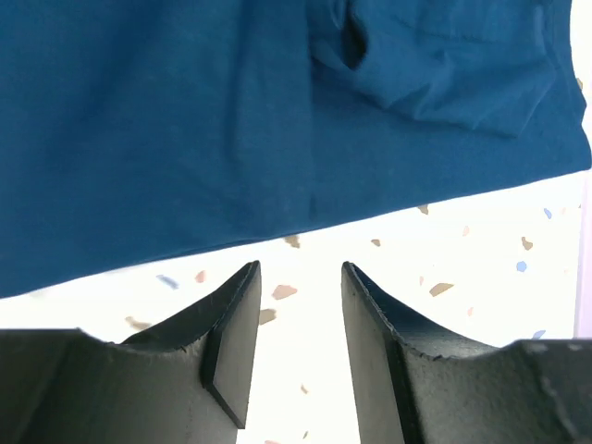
How much farther from the viewer is the point at x=371, y=168 than the point at x=0, y=183? Roughly is fine.
=> 7 centimeters
Which one is less deep in the scene, the point at x=299, y=429 or the point at x=328, y=50?
=> The point at x=328, y=50
How far apart are the point at x=371, y=168 and the point at x=483, y=71 in real space, point to point? Roughly is fine.
=> 10 centimeters
Which object, the point at x=483, y=71 or the point at x=546, y=413, has more distance to the camera?
=> The point at x=483, y=71
Estimate the camera's range to the point at x=196, y=168. Roughly is fine.
=> 21 centimeters
Please determine how far apart the point at x=546, y=413 and the point at x=328, y=50 are. Roughly is fine.
=> 20 centimeters
